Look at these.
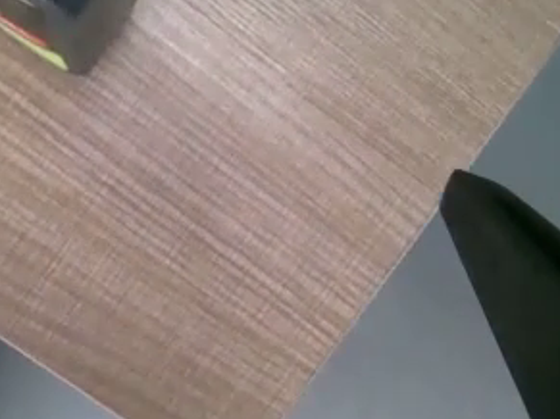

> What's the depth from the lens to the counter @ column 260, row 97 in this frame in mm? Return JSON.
{"result_mm": 235}
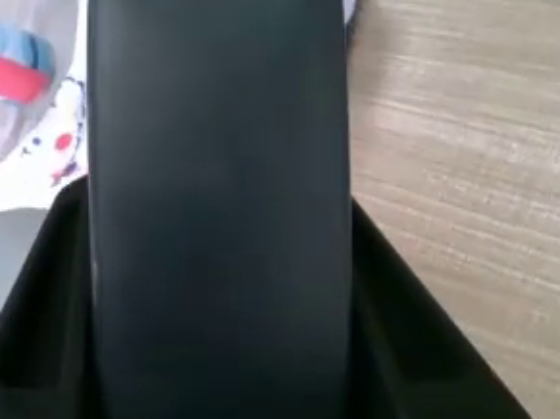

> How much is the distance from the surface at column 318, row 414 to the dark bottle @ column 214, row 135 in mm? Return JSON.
{"result_mm": 40}
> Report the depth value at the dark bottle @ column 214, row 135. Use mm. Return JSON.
{"result_mm": 84}
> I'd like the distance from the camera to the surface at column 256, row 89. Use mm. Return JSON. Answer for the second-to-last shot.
{"result_mm": 235}
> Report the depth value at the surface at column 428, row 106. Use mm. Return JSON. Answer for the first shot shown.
{"result_mm": 256}
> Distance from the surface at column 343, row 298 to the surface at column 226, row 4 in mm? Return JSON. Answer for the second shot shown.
{"result_mm": 42}
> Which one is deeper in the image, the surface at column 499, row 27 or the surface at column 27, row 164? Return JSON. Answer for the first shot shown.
{"result": "surface at column 499, row 27"}
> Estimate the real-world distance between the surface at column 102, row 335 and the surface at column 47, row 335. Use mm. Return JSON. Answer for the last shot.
{"result_mm": 11}
